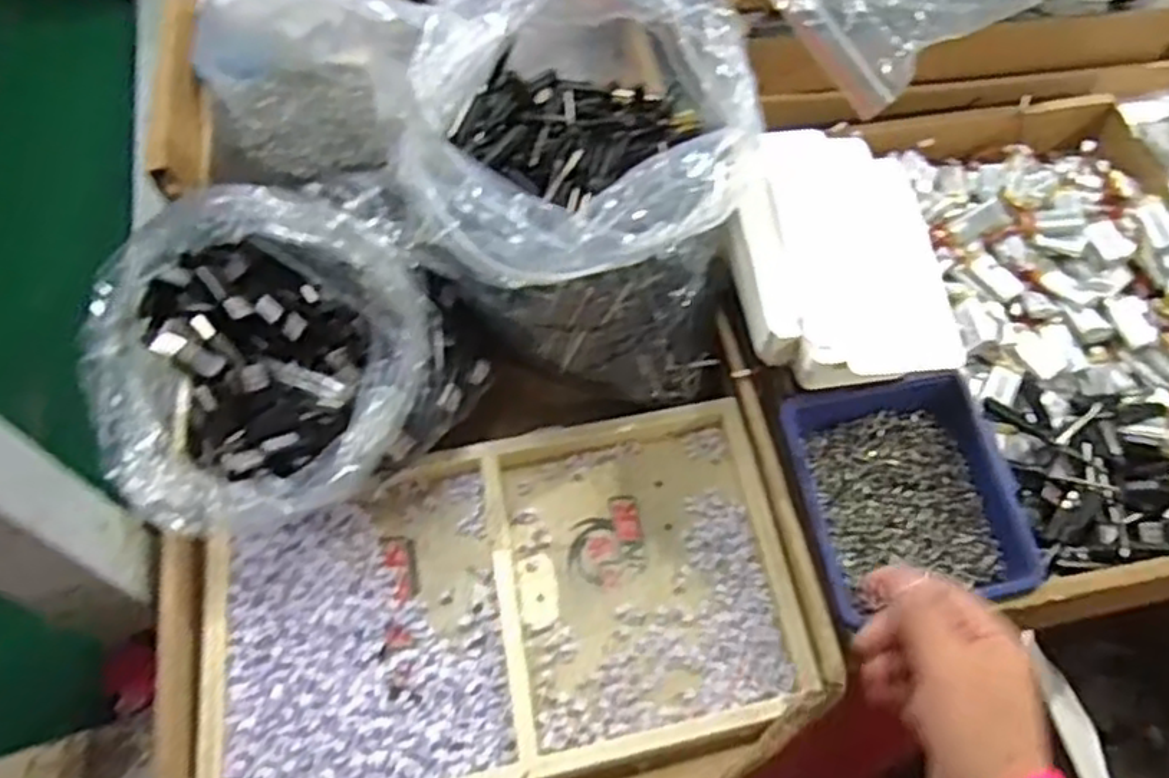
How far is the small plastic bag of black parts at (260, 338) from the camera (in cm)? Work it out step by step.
Edge pixels: (79, 364), (488, 366)
Real size ~ 23.9 cm
Apparent size = sqrt((488 - 79)**2 + (366 - 364)**2) = 409 px
Focal length ~ 880 px
Depth = focal length * real size / apparent size = 880 * 23.9 / 409 = 51.4 cm
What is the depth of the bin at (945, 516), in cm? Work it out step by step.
Edge pixels: (931, 374), (998, 602)
Real size ~ 14.5 cm
Apparent size = sqrt((998 - 931)**2 + (602 - 374)**2) = 238 px
Depth = focal length * real size / apparent size = 880 * 14.5 / 238 = 53.6 cm
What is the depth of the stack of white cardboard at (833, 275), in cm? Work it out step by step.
Edge pixels: (820, 131), (820, 389)
Real size ~ 16.1 cm
Apparent size = 389 - 131 = 258 px
Depth = focal length * real size / apparent size = 880 * 16.1 / 258 = 54.9 cm
